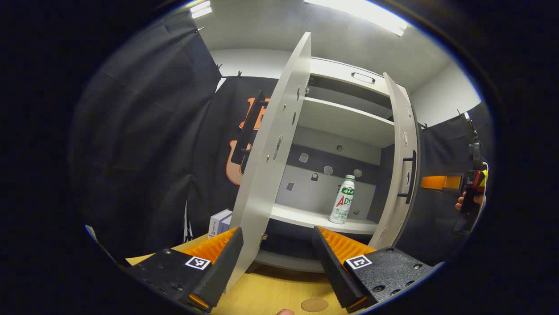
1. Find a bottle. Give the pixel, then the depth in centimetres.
column 342, row 199, 42cm
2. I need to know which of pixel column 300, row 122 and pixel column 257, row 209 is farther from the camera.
pixel column 300, row 122
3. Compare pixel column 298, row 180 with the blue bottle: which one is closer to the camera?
no blue bottle visible
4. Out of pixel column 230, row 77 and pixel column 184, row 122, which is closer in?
pixel column 184, row 122
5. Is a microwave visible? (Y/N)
N
